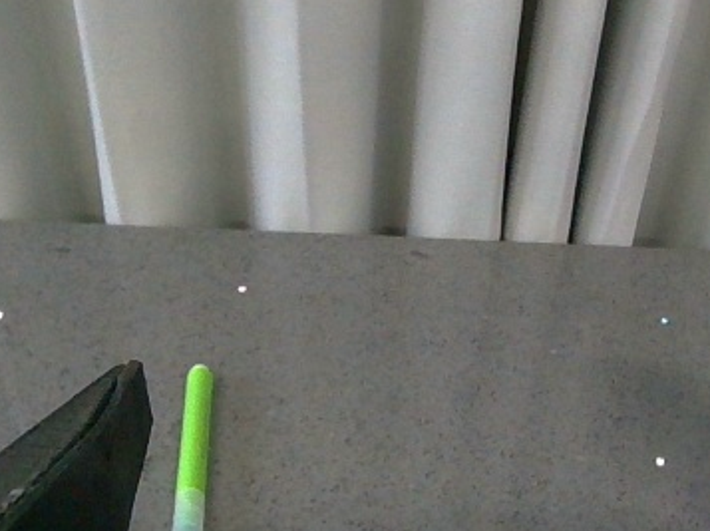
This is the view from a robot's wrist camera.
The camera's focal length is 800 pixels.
depth reading for the surface at [420, 446]	0.47 m
dist the surface at [653, 235] to the surface at [148, 156]	0.44 m
the surface at [605, 126] depth from viewpoint	0.60 m
farther from lens, the surface at [148, 156] or the surface at [315, 0]	The surface at [148, 156]
range the surface at [2, 526] to the surface at [420, 446]	0.41 m
lens-to-surface at [255, 448] distance	0.46 m
greater camera distance (the surface at [653, 235], the surface at [2, 526])	The surface at [653, 235]
